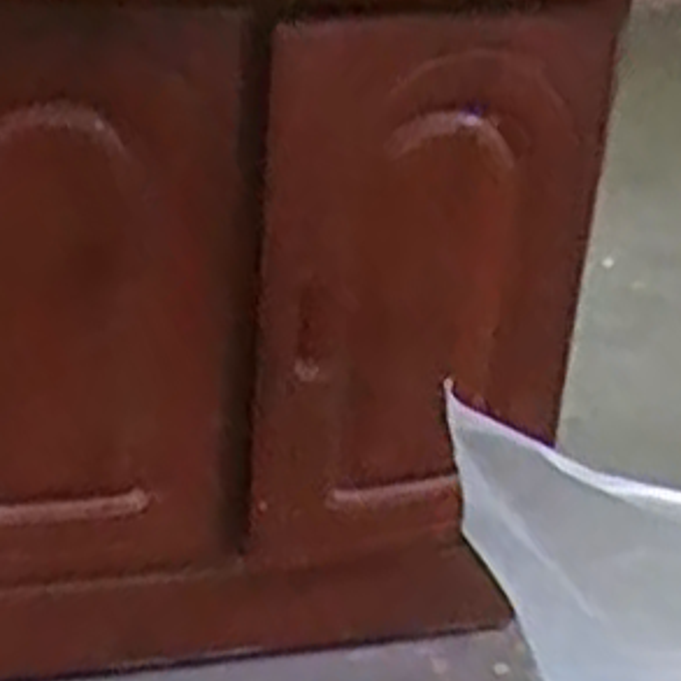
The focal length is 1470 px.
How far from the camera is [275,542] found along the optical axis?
135.4 cm

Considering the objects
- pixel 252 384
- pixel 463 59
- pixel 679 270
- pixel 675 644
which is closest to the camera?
pixel 675 644

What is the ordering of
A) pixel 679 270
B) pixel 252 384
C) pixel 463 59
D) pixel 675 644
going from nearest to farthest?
pixel 675 644 → pixel 463 59 → pixel 252 384 → pixel 679 270

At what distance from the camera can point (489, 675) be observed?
1433 mm

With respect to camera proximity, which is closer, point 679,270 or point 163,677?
point 163,677

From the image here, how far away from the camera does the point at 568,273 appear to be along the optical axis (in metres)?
1.31

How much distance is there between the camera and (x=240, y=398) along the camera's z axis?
4.249 ft

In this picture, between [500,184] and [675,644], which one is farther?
[500,184]

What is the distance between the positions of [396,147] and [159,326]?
0.938 ft

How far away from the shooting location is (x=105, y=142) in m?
1.19

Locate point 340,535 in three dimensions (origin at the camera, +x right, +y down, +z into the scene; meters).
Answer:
(0.000, 0.182, 1.366)

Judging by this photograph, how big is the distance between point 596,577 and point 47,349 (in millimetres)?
814

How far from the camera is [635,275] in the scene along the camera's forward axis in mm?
2261

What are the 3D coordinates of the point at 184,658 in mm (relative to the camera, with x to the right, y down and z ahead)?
(-150, 307, 1404)

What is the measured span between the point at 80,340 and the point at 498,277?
0.38 m

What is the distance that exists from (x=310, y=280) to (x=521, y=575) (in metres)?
0.66

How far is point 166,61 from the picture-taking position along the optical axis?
1146mm

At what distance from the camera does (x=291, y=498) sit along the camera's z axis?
4.377ft

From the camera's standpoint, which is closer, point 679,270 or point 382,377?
point 382,377

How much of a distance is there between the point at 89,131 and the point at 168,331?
0.23 meters

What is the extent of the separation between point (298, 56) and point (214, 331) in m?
0.28

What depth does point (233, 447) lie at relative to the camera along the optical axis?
1316 mm

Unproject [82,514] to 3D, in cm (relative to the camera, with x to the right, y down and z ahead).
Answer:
(-23.7, 16.0, 133.7)
